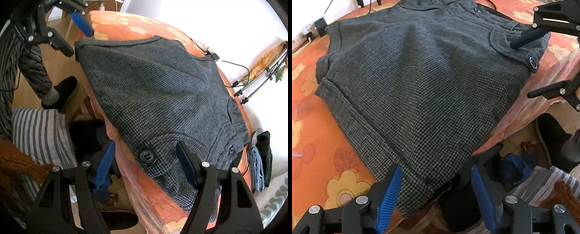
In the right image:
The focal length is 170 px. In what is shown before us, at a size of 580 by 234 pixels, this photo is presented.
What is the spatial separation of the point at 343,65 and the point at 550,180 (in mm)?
421

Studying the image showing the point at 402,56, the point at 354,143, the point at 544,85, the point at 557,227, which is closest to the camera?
the point at 557,227

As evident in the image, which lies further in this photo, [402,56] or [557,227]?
[402,56]

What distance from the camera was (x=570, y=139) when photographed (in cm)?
38.9

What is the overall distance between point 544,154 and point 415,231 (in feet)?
1.50

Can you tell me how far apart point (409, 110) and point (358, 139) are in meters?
0.06

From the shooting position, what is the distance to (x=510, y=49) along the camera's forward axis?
197mm

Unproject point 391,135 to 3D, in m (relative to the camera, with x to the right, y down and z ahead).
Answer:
(-0.042, 0.017, 0.153)

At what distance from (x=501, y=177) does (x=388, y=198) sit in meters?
0.41

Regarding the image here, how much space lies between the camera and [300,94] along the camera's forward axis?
9.78 inches

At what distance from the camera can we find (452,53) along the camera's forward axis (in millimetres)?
193

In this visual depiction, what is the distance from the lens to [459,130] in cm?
14.6

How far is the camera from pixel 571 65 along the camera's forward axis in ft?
0.82

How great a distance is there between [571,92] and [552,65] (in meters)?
0.12

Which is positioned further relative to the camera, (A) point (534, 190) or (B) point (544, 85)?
(A) point (534, 190)

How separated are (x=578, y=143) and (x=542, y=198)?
0.24 metres

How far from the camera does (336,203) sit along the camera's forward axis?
5.56 inches

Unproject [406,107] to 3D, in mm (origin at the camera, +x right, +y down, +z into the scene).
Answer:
(-28, -9, 157)

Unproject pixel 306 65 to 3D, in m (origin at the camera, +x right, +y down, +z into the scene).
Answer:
(-0.315, -0.128, 0.306)

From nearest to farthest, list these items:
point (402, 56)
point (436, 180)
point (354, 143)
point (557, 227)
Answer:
point (557, 227) < point (436, 180) < point (354, 143) < point (402, 56)

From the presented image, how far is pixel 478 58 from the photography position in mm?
187

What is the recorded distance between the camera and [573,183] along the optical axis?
9.57 inches
